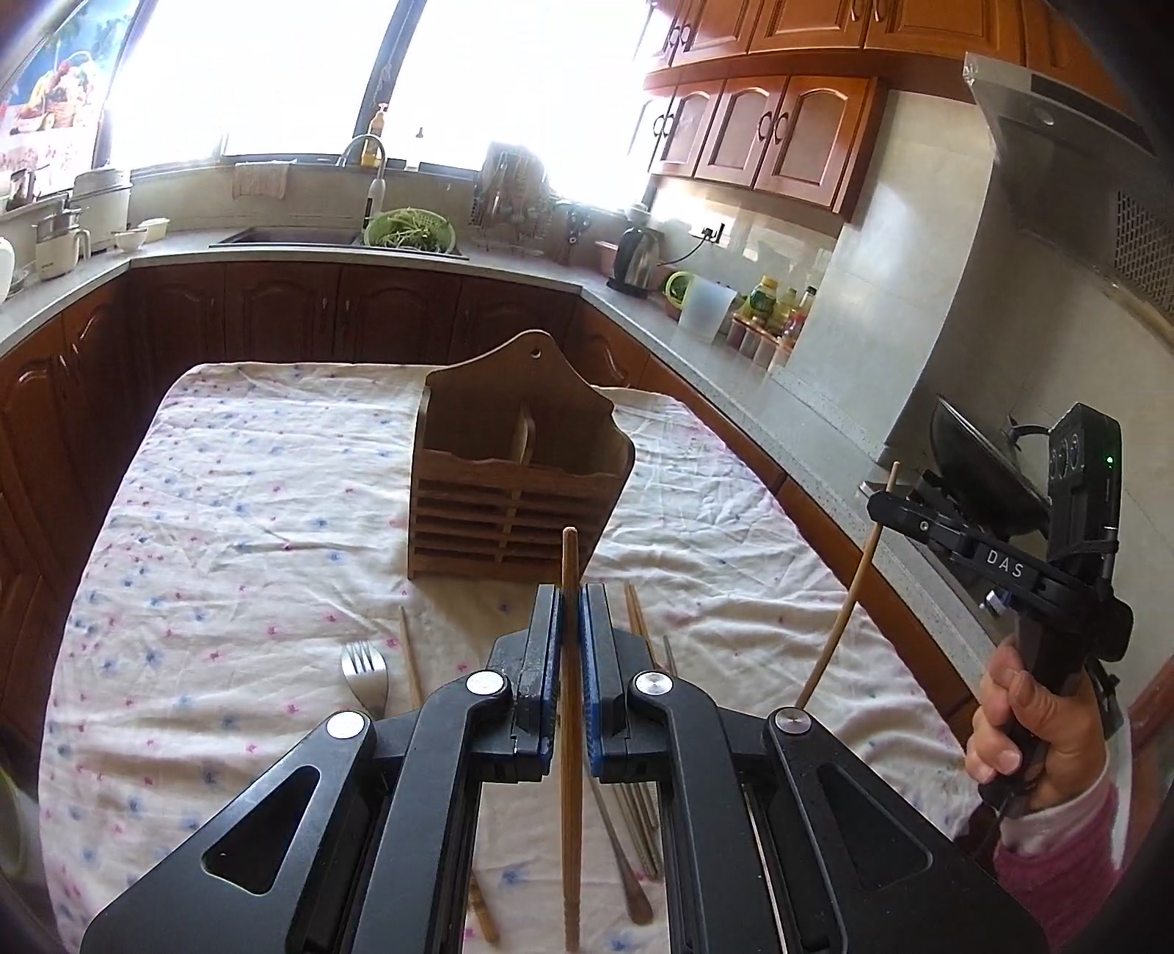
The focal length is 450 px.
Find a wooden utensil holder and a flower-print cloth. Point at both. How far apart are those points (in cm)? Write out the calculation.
Wooden utensil holder: pixel (519, 455), depth ~ 29.7 cm
Flower-print cloth: pixel (250, 544), depth ~ 29.7 cm
Offset across the image ~ 23.2 cm
Depth offset = 29.7 - 29.7 = 0.0 cm
Straight-line distance = sqrt(offset across the image**2 + depth offset**2) = sqrt(23.2**2 + 0.0**2) = 23.2 cm
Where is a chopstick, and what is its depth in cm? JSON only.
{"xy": [874, 534], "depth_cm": 21.8}
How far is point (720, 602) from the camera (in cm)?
40.0
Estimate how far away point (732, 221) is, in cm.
141.5
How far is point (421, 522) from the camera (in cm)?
30.4
